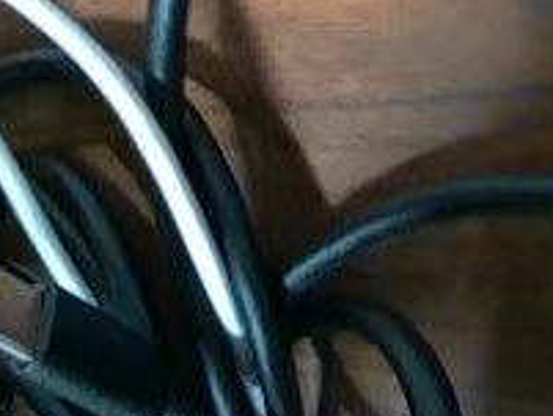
Seen from the camera, the spot at 416,23 lies at a depth of 0.098 metres.
Of the spot at 518,130 and the spot at 155,265, the one sitting further away is the spot at 155,265.
The depth of the spot at 381,312 is 0.104 metres.
